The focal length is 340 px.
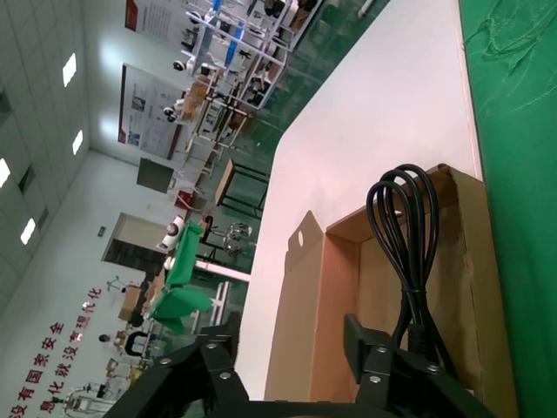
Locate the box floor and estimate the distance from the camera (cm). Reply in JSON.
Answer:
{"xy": [375, 287], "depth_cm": 38.3}

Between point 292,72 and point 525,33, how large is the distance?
4.342 m

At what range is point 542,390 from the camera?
0.212m

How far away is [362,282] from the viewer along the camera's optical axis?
0.410 meters

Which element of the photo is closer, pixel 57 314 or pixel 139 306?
pixel 139 306

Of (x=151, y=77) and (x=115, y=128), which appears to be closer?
(x=151, y=77)

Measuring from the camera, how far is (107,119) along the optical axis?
6.306 metres

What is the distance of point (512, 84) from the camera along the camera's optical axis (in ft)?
1.006

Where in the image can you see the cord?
(404, 236)

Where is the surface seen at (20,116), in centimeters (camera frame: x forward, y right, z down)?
(463.4, -351.3, -124.3)

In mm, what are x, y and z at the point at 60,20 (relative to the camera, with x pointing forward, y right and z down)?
(4661, -2980, -2573)

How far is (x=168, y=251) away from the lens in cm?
317.2

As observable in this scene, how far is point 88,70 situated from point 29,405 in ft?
18.521

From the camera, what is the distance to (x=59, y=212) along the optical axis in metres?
6.407

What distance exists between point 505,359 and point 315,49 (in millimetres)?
3911

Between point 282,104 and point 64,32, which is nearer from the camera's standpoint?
point 282,104

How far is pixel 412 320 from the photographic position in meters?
0.273

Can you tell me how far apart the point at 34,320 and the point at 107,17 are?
5.140 meters

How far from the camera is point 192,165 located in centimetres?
642.6
